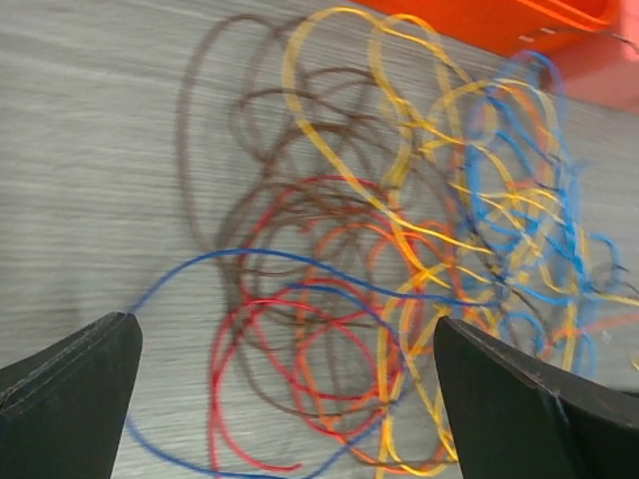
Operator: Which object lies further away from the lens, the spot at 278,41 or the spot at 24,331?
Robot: The spot at 278,41.
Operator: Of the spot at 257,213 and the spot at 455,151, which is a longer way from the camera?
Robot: The spot at 455,151.
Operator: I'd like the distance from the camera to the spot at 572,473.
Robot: 7.8 cm.
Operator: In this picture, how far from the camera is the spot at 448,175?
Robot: 32.8 cm.
